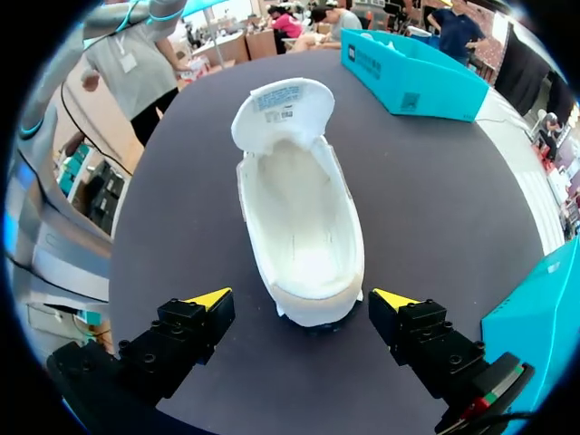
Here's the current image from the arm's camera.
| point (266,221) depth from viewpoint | 16 cm |
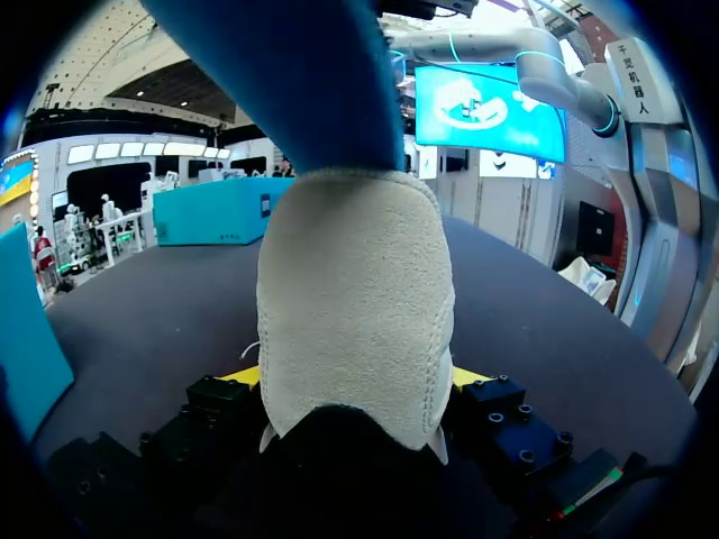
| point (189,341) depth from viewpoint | 16 cm |
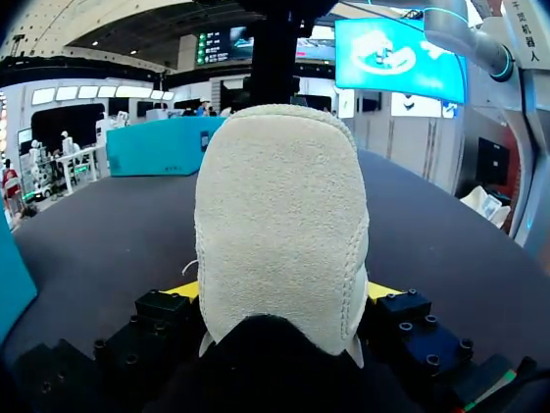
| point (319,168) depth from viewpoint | 6 cm |
